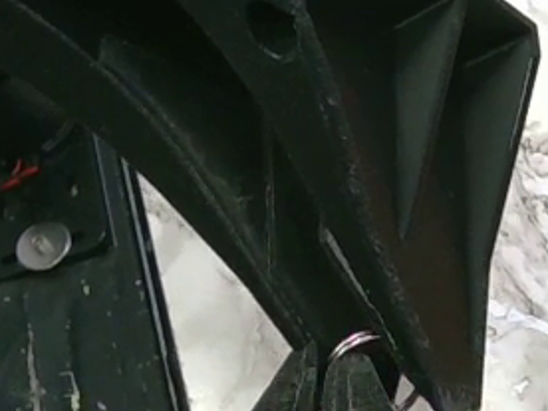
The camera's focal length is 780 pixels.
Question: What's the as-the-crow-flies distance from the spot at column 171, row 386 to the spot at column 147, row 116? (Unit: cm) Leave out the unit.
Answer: 26.0

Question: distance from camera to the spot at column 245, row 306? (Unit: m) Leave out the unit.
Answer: 0.395

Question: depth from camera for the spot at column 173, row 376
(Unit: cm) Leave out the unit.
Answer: 38.2

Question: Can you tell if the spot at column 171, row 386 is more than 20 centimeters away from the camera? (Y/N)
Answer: Y.

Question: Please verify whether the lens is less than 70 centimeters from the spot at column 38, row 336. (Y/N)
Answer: Y.

